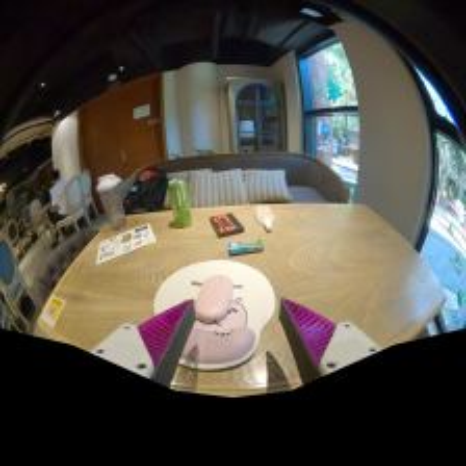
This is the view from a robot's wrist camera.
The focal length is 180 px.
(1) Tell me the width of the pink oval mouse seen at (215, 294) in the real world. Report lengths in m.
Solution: Approximately 0.053 m.
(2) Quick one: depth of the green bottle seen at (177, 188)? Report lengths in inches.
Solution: 20.3 in, roughly.
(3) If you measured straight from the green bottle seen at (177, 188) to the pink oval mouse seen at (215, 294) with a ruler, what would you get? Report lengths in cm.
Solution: The distance is about 34.2 cm.
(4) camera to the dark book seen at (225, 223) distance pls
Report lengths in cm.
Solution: It's roughly 55.2 cm from the lens.
